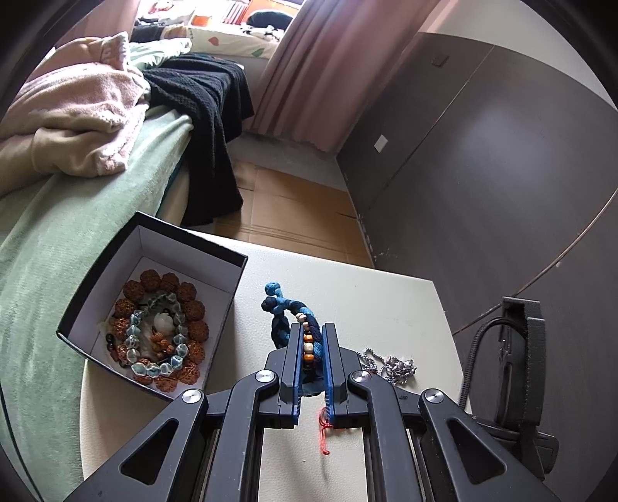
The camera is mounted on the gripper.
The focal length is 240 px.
Prompt: Which of the two, the spot at pixel x=229, y=363 or the spot at pixel x=406, y=97, is further from the camera?
Response: the spot at pixel x=406, y=97

Prompt: Between the spot at pixel x=177, y=381 and the spot at pixel x=372, y=67, what's closest to the camera?
Response: the spot at pixel x=177, y=381

Prompt: I want to know how far the spot at pixel x=380, y=212 is from the camera.
Response: about 1066 millimeters

Prompt: What distance is the spot at pixel x=160, y=132 from the camera at?
Response: about 308 millimeters

